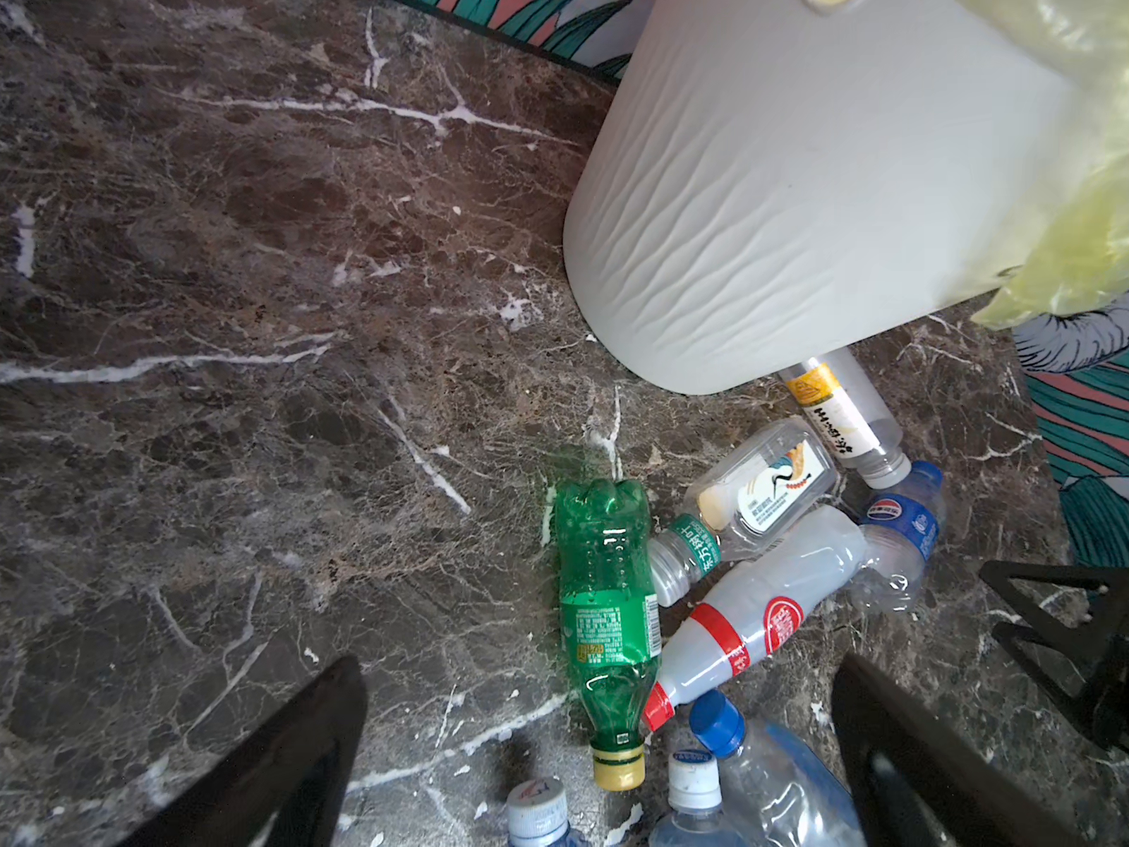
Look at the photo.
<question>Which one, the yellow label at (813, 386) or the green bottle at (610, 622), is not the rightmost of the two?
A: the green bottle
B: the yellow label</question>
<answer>A: the green bottle</answer>
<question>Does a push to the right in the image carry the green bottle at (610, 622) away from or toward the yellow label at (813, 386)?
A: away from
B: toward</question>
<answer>B: toward</answer>
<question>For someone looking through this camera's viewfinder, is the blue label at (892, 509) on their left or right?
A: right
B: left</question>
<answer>A: right</answer>
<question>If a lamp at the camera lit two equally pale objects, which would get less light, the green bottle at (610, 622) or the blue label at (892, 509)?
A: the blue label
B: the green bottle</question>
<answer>A: the blue label</answer>
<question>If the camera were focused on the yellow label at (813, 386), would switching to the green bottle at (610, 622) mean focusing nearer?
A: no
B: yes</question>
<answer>B: yes</answer>
